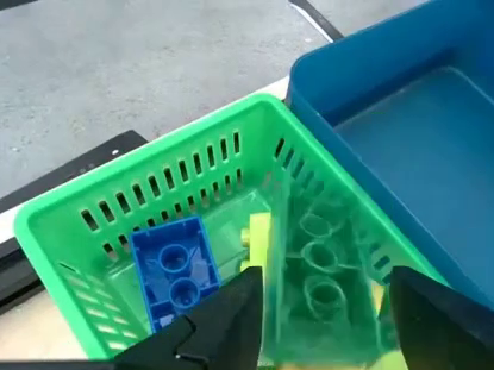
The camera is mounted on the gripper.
Query: Would pushing the blue brick at 174,268 to the left, as seen from the camera, move it toward the blurred green brick at 319,256?
Result: No.
Query: Would a person facing the camera need to reach to their right to get the green bin at 129,190?
Result: Yes.
